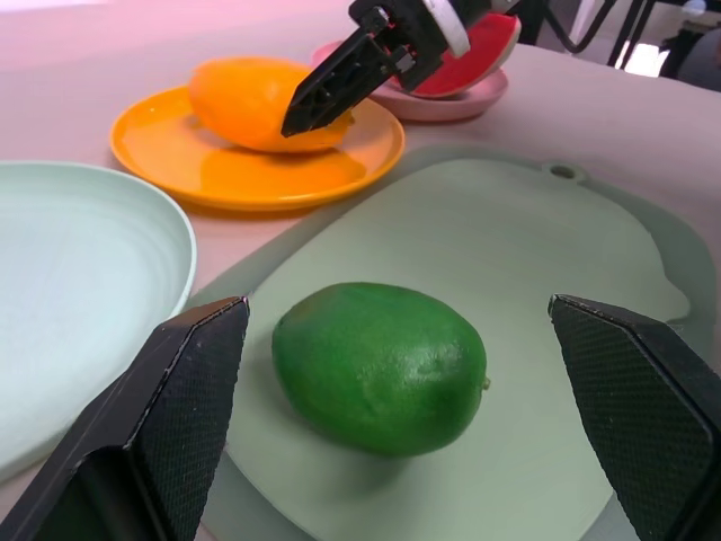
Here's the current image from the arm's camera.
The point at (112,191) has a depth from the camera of 242 mm.
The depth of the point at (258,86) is 281 mm.
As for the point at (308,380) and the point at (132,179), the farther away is the point at (132,179).
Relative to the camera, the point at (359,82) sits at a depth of 261 mm.
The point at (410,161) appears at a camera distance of 321 mm.
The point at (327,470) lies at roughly 145 mm from the camera.
